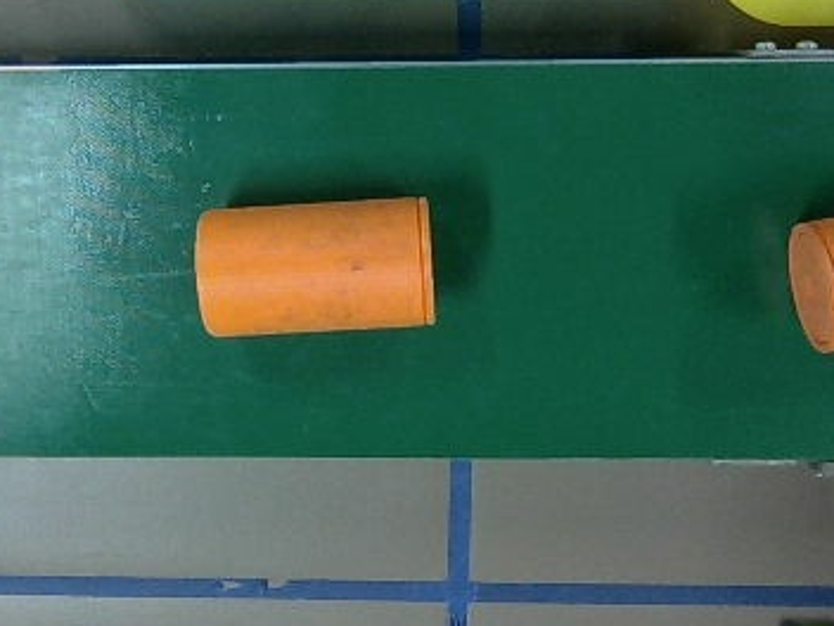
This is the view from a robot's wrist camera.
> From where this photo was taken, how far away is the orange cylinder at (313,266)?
Somewhere near 37.6 cm.
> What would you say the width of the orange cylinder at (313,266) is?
Best guess: 4.4 cm.
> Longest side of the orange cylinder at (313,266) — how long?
Best guess, 8.0 cm.
